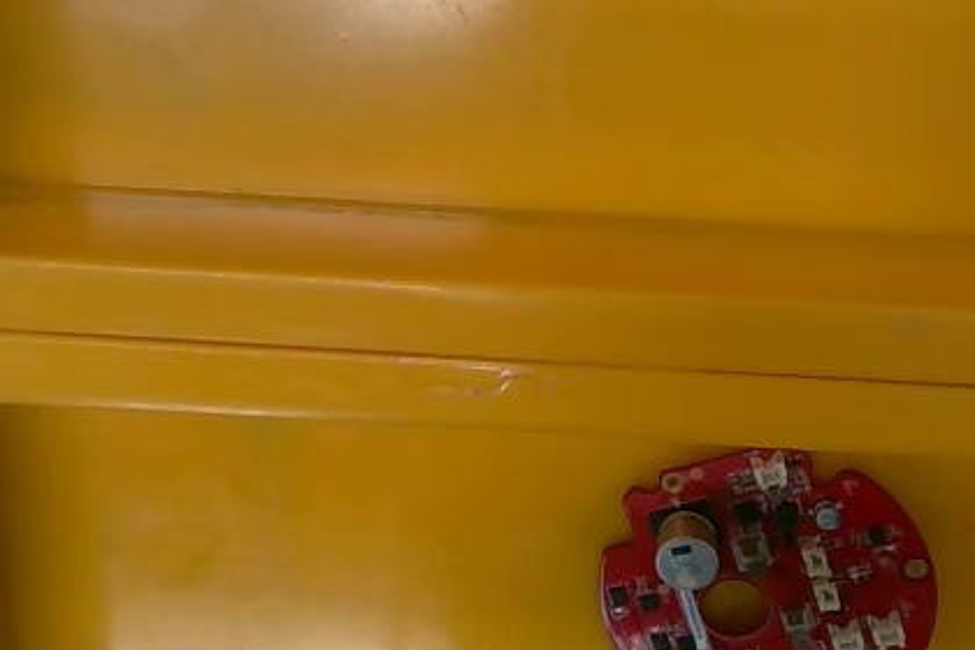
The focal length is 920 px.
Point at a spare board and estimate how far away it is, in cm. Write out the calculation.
Location: (764, 595)
Edges: (602, 593), (936, 593)
Size in pixels = 936 - 602 = 334 px
Actual size ~ 9.1 cm
Distance from the camera = focal length * actual size / size in pixels = 920 * 9.1 / 334 = 25.1 cm
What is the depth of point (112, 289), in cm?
18.0
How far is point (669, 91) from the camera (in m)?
0.23
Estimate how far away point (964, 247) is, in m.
0.23
